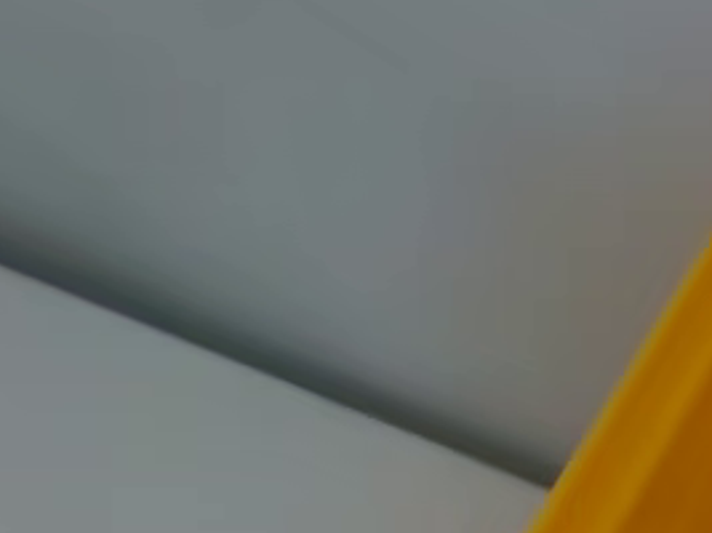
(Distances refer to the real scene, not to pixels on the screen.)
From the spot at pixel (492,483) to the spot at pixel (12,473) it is 0.111 m.
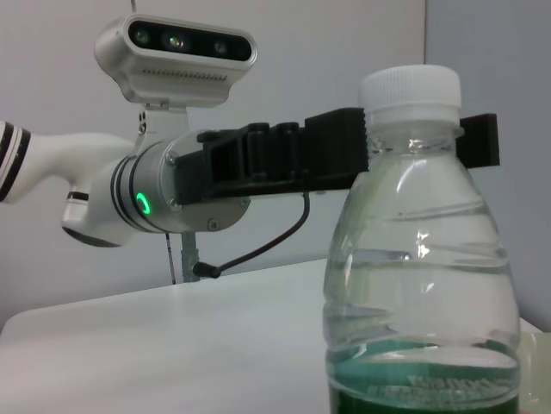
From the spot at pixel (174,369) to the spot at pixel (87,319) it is 0.180 m.
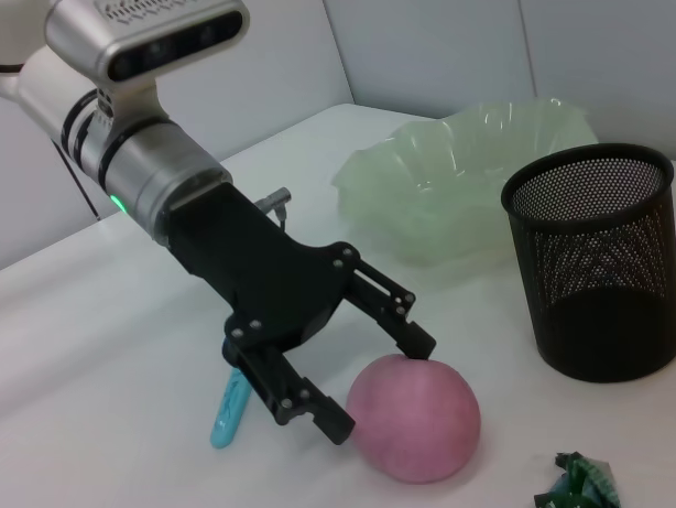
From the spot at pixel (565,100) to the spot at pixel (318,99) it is 0.433 m.
